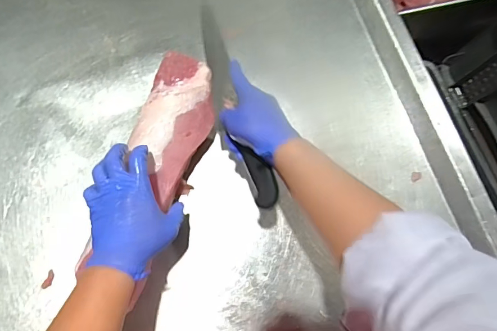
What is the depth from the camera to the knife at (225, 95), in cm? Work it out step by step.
Edges: (200, 9), (274, 206)
True size parallel to the image plane: about 28.5 cm
Size in pixels = sqrt((274 - 200)^2 + (206 - 9)^2) = 210 px
Focal length: about 380 px
Depth = focal length * true size / size in pixels = 380 * 28.5 / 210 = 51.6 cm
